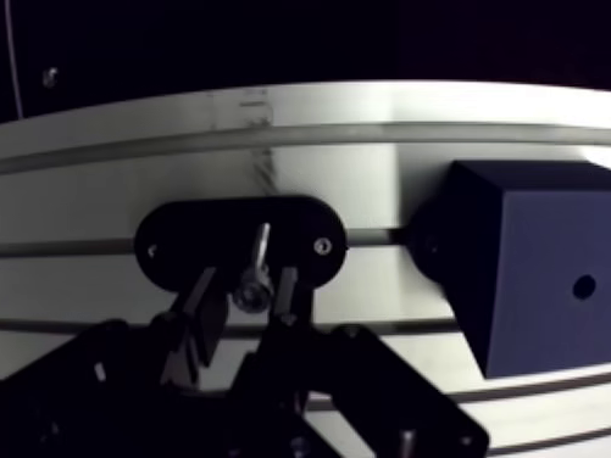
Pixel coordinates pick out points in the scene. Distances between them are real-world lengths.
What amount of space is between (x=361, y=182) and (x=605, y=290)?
11.8cm

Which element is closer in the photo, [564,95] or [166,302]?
[564,95]

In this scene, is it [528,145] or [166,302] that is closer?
[528,145]

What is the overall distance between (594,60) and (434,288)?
146mm

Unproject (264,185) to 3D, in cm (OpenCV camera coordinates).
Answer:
(-1.9, -2.0, 21.9)

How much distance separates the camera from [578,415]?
0.816ft

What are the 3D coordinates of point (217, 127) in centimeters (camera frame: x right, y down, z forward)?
(-4.1, -4.7, 21.2)

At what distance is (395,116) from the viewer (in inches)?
8.07

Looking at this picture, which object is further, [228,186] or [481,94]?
[228,186]

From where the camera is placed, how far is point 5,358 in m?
0.26

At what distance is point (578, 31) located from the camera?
7.40 inches

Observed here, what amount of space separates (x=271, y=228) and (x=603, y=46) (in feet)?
0.63

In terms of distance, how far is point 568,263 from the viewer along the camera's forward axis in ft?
0.49

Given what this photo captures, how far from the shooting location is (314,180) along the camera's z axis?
21.7 cm

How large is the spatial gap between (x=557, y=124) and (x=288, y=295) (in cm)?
15.4

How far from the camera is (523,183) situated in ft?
0.51

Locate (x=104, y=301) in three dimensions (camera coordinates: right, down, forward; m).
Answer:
(-0.113, 0.040, 0.243)

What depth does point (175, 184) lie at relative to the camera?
221 millimetres

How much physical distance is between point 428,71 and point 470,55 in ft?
0.07

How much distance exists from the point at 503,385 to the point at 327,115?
182 millimetres

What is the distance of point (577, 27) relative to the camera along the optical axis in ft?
0.62
